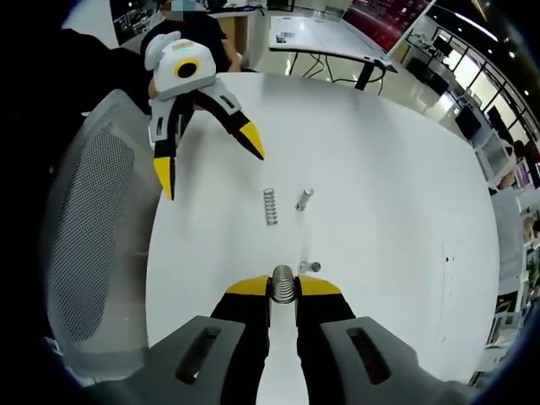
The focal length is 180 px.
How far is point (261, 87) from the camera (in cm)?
37.6
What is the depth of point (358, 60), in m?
0.25
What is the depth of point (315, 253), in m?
0.24
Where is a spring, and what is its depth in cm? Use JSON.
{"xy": [271, 210], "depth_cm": 25.6}
